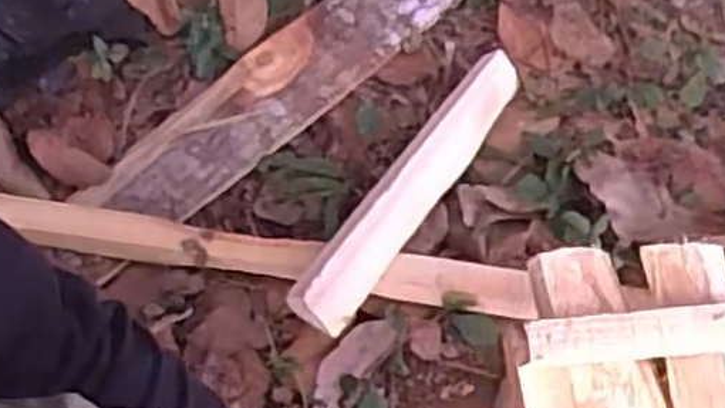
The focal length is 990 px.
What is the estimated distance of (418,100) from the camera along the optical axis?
97.5cm

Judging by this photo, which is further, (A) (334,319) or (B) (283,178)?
(B) (283,178)

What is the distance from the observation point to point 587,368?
0.564 meters

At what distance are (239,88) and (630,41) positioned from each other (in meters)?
0.397

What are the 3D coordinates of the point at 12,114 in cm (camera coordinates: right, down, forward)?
(-31.7, -8.1, 88.5)

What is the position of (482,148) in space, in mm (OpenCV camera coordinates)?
(113, -52, 947)

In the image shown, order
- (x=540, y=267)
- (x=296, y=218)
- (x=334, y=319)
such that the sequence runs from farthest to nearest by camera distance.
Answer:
(x=296, y=218) → (x=334, y=319) → (x=540, y=267)

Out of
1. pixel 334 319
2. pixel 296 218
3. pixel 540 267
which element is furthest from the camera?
pixel 296 218

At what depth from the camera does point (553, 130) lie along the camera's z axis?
95.6 cm

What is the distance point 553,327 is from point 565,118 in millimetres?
444

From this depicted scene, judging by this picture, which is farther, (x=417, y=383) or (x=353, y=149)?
(x=353, y=149)

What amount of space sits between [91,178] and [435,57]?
1.170 feet

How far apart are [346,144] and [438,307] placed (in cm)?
18.7

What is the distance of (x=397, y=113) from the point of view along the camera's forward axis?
3.173 ft

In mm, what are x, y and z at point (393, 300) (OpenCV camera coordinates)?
(26, 84, 859)

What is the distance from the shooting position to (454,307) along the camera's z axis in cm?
86.5

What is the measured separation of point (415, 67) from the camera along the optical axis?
0.984 meters

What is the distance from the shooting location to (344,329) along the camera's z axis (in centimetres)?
81.7

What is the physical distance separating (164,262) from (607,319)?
407mm

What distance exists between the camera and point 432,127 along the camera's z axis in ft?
3.055

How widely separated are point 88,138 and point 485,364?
410 mm

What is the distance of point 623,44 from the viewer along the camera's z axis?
39.97 inches

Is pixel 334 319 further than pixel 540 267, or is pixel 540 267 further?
pixel 334 319
